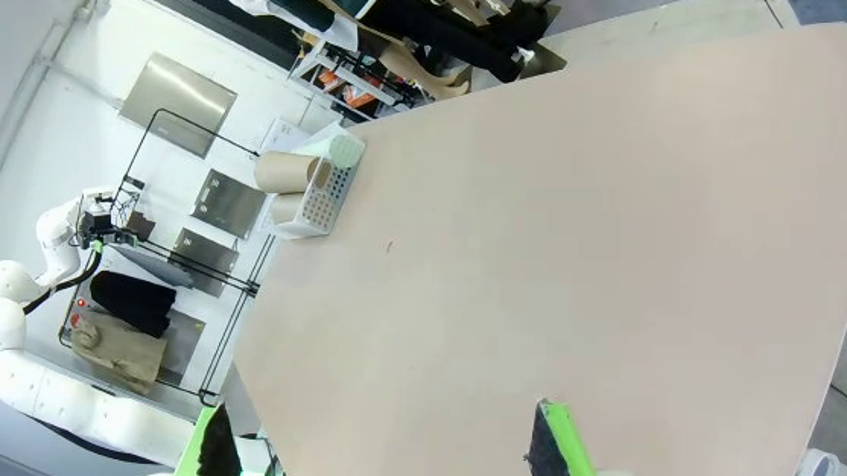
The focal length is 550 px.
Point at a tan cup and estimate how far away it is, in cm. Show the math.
Position in the image: (280, 171)
Opposite edges: (292, 154), (292, 192)
Size in pixels = 192 − 154 = 38 px
Actual size ≈ 7.1 cm
Distance from the camera = focal length × actual size / size in pixels = 550 × 7.1 / 38 = 102.8 cm
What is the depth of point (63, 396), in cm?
98.4
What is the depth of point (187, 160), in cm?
412.9
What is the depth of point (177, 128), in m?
4.086
